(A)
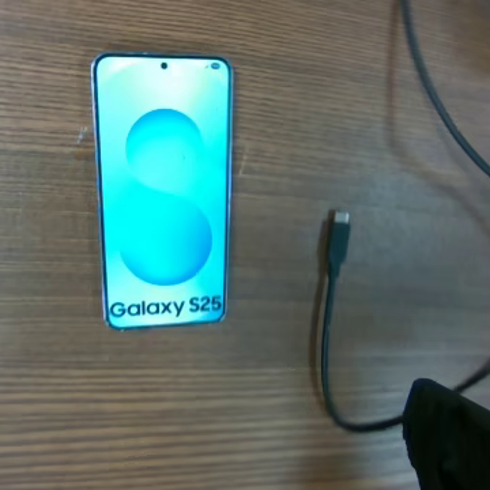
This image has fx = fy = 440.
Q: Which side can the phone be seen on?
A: Left
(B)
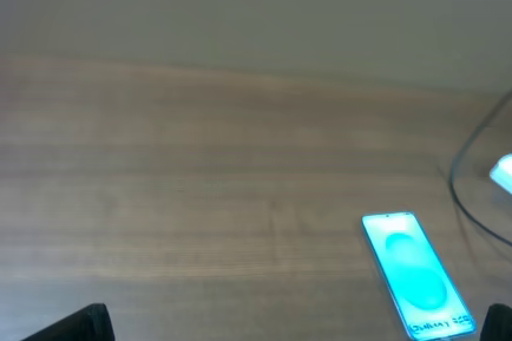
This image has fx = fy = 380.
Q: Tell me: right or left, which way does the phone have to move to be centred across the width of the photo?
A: Left
